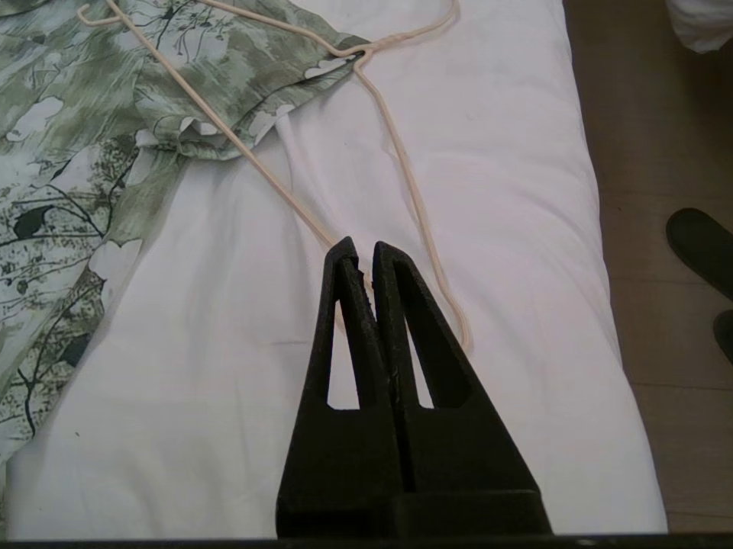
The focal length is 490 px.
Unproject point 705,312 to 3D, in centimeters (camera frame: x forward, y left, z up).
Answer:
(87.2, -57.6, -6.5)

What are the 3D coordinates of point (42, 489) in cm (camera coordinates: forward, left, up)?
(22.8, 15.8, -10.5)

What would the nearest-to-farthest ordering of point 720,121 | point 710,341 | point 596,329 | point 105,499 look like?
1. point 105,499
2. point 596,329
3. point 710,341
4. point 720,121

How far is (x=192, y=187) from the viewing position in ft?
0.990

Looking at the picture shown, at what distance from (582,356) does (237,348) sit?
0.629ft

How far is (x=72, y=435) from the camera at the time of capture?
23.6 cm

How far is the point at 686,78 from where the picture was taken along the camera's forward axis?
1.061 meters

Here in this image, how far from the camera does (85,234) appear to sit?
0.918 ft

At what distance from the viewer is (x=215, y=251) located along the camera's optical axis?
0.283 metres

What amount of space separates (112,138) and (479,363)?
0.848 feet

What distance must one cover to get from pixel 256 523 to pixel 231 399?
0.061 m

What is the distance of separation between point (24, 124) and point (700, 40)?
1.008 metres

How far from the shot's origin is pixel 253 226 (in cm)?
29.0

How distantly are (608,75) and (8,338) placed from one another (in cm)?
115.8

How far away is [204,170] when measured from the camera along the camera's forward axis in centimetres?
30.7

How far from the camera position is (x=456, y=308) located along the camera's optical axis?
0.915 feet

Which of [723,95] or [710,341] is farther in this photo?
[723,95]

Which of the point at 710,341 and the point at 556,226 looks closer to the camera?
the point at 556,226

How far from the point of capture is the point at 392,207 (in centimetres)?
29.9

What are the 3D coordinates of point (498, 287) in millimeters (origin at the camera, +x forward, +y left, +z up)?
(288, -75, -8)

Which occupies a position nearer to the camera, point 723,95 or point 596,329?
point 596,329

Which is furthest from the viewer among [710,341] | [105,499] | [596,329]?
[710,341]

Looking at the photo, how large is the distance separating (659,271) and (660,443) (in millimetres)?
294
